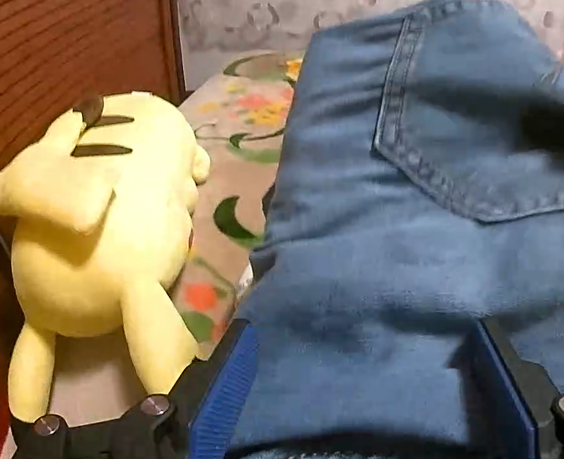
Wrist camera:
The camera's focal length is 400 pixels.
Camera-to-pixel (555, 453) range, in millimetres? -> 56 mm.
From the camera's viewpoint, is pixel (530, 382) closer in than pixel (458, 328)? Reply YES or NO. -> YES.
Farther one, pixel (141, 201) or pixel (417, 391)? -> Pixel (141, 201).
